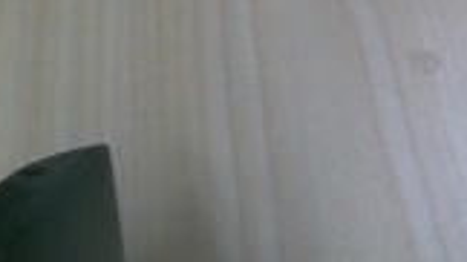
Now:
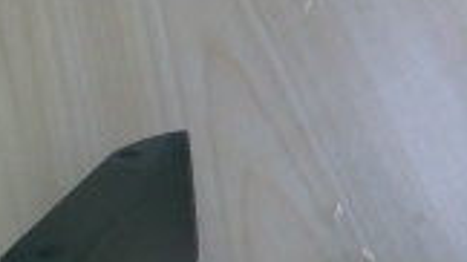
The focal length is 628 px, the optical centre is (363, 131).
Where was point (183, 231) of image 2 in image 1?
on the gripper
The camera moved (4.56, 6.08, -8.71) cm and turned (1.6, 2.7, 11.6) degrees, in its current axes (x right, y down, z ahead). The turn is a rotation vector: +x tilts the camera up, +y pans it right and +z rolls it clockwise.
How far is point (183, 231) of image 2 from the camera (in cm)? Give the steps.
Same point in image 1: it moves with the camera, so can't triangulate
Depth: about 8.8 cm
